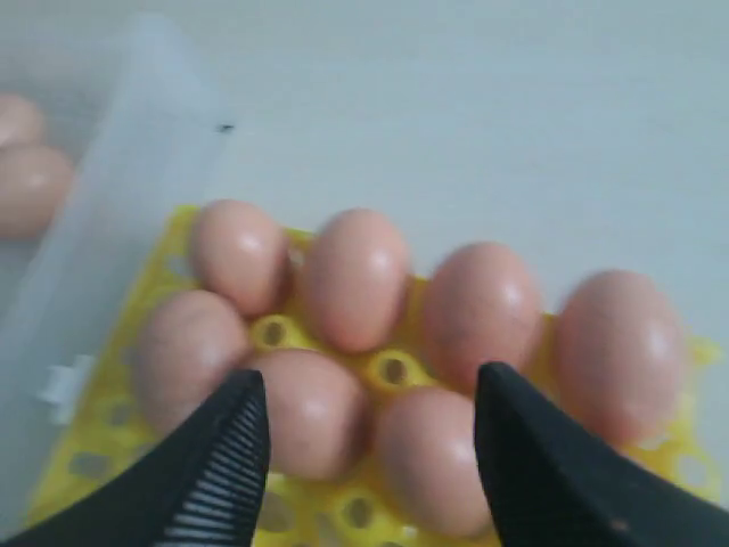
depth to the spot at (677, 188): 0.267 m
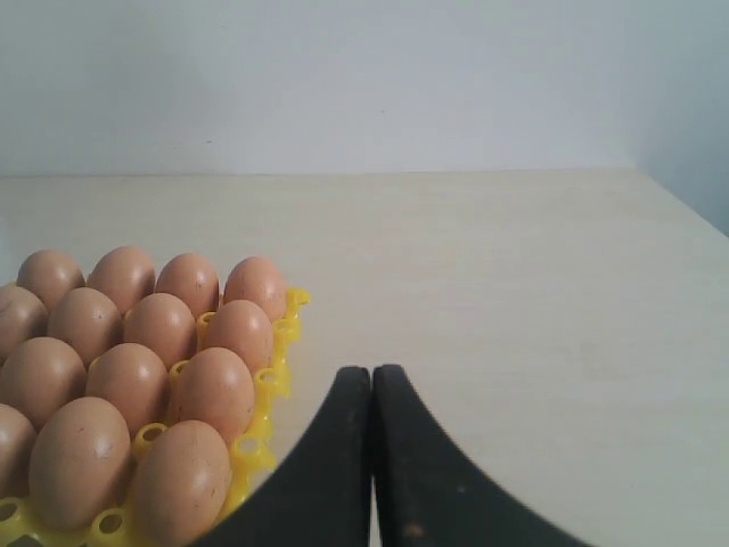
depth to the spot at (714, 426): 0.364 m
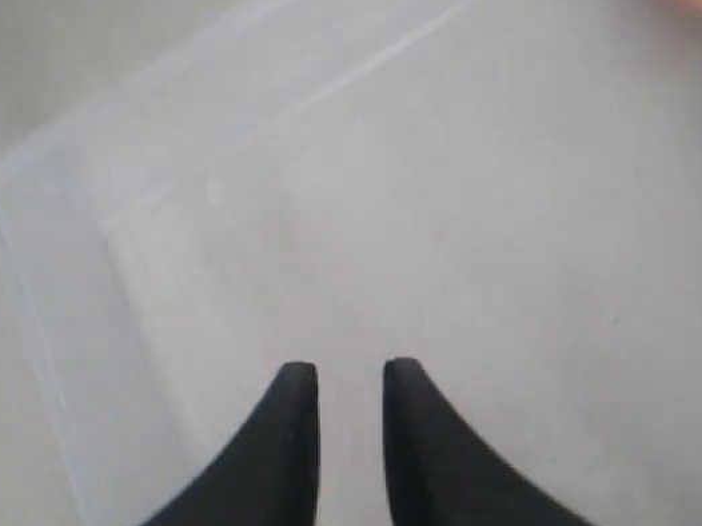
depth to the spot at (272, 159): 0.255 m
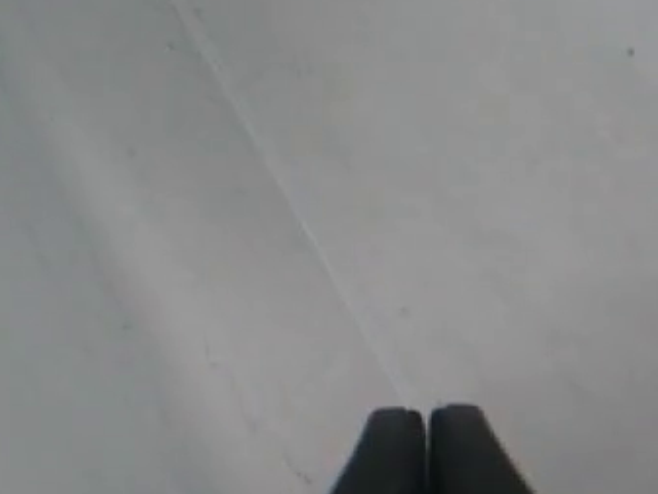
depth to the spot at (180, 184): 0.177 m
